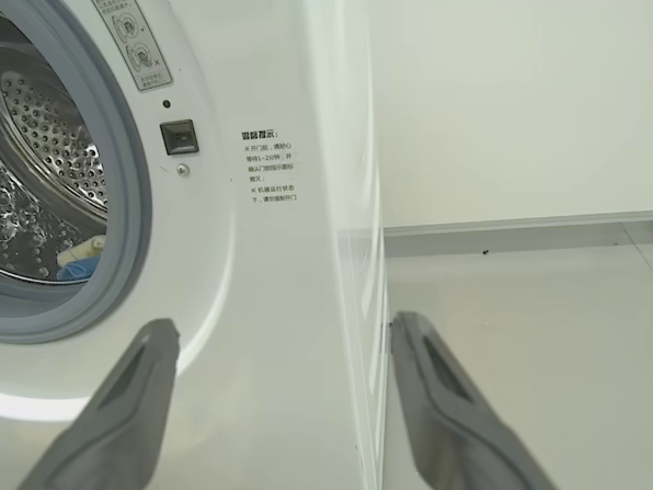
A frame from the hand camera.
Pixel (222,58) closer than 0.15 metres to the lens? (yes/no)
no
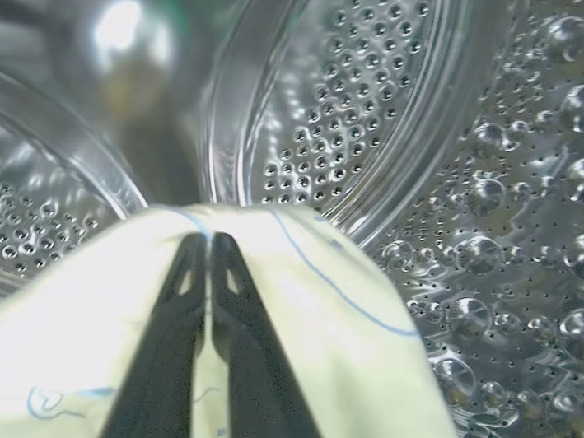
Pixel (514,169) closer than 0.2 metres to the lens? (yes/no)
no
